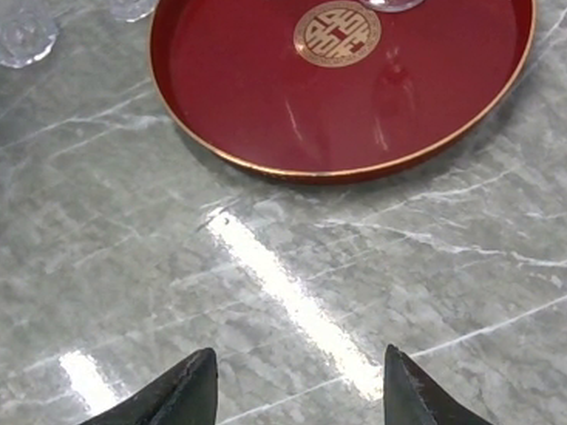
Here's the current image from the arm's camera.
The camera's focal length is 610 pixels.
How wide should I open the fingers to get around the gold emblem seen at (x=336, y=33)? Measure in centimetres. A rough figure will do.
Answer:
Close to 7 centimetres.
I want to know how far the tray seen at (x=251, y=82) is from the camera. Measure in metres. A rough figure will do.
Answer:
It's roughly 0.48 metres from the lens.
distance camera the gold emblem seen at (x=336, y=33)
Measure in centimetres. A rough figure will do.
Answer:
About 49 centimetres.
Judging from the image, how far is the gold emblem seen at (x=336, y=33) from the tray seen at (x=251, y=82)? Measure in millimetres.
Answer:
Somewhere around 81 millimetres.
